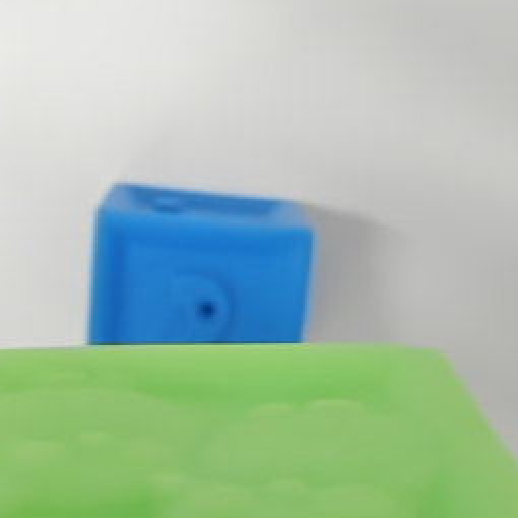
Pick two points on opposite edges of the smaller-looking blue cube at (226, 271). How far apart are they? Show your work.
Physical span ≈ 5.4 cm
Edges: (91, 263), (308, 276)
Apparent span = √((308 - 91)² + (276 - 263)²) = 217 px
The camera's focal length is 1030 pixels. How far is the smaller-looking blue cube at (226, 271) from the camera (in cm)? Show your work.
Depth = focal length · physical span / apparent span = 1030 · 5.4 / 217 = 25.6 cm
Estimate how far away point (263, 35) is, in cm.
29.0
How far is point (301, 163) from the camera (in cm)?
29.9
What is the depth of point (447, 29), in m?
0.289
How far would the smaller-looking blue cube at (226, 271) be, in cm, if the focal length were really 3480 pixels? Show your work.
Depth = focal length · physical span / apparent span = 3480 · 5.4 / 217 = 86.6 cm
